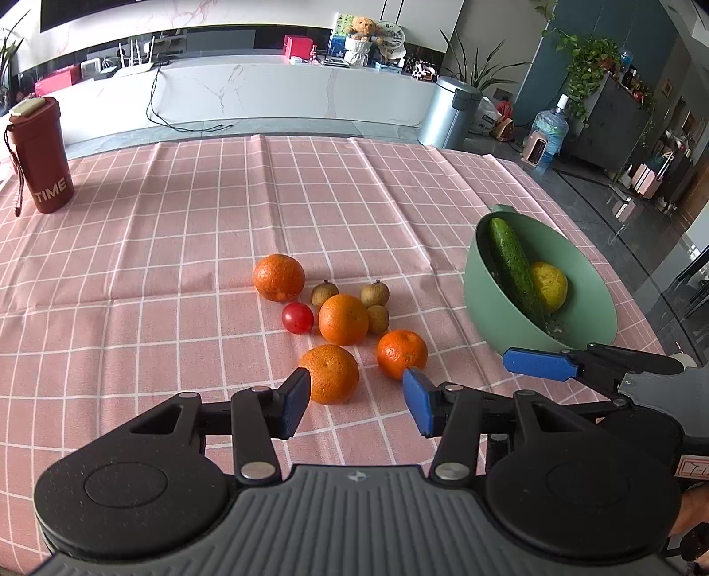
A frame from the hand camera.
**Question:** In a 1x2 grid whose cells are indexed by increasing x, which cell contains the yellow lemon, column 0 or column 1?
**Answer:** Column 1

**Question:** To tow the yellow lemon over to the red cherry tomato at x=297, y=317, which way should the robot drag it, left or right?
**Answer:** Left

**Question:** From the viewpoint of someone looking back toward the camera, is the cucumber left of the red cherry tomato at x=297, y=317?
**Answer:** Yes

